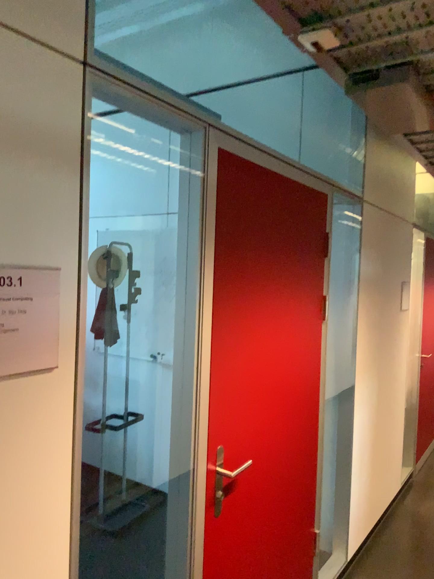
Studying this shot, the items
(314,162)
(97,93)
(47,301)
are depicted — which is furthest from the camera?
(314,162)

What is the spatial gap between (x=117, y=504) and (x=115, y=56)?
10.5ft

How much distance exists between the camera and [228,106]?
3.23m

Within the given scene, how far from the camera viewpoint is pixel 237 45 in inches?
126

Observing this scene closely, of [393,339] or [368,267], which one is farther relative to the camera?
[393,339]

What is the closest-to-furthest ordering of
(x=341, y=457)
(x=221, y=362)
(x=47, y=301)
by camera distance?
(x=47, y=301) → (x=221, y=362) → (x=341, y=457)

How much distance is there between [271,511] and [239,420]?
1.61ft

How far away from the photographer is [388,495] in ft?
11.9

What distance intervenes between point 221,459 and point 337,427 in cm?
139

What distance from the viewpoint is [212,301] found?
1.51 metres

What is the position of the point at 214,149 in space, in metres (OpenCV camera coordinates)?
(0.00, -0.42, 1.50)

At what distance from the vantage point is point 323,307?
7.38 feet

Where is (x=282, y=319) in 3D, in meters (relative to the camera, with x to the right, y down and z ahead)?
(0.26, 0.14, 1.91)

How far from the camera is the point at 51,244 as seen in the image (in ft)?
3.33

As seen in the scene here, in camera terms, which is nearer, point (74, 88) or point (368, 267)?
point (74, 88)

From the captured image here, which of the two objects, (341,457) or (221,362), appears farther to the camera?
(341,457)

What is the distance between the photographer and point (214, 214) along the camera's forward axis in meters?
1.51

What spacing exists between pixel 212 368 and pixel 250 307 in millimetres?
290

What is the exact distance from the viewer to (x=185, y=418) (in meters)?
1.48

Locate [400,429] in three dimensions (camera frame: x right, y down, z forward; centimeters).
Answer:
(145, 115, 377)

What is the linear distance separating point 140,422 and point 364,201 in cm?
221

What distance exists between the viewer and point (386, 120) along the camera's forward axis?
1680 millimetres

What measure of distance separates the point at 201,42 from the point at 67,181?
8.99ft
